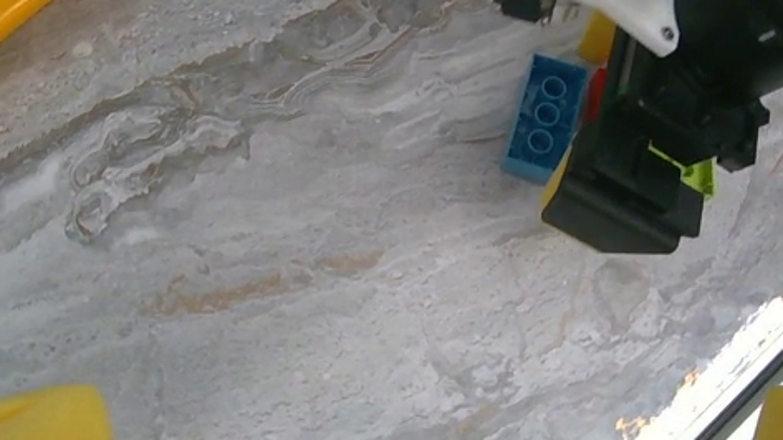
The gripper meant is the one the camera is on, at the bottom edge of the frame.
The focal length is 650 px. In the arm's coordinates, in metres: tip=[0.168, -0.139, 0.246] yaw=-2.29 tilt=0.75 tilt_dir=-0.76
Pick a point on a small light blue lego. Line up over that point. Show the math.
Small light blue lego: pixel (555, 86)
Going straight down, the gripper lands at: (411, 395)
Gap right in the picture ≈ 0.077 m
Gap up in the picture ≈ 0.159 m
Picture right, in the arm's axes = (cos(yaw), sin(yaw)) = (cos(-2.29), sin(-2.29)) = (-0.659, -0.752)
Picture up, in the arm's axes = (-sin(yaw), cos(yaw)) = (0.752, -0.659)
Move = gap right * picture right + gap up * picture up = 0.077 * (-0.659, -0.752) + 0.159 * (0.752, -0.659) = (0.069, -0.163) m
Goal = tip + move = (0.168, -0.139) + (0.069, -0.163) = (0.237, -0.302) m
Distance to move = sqrt(0.069^2 + (-0.163)^2) = 0.177 m
Lined up already (within 0.02 m)? 0.177 >= 0.02, so no
